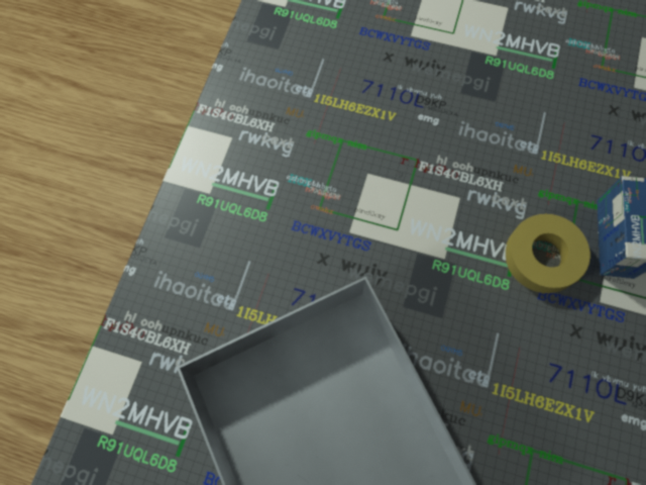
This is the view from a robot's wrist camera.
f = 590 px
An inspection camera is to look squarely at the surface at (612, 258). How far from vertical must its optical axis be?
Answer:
90 degrees.
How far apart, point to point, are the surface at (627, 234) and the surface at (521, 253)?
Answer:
0.09 m.
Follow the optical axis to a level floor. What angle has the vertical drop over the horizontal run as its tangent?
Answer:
70 degrees.
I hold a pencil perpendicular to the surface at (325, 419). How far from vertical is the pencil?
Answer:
0 degrees.
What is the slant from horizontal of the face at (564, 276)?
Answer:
0 degrees.
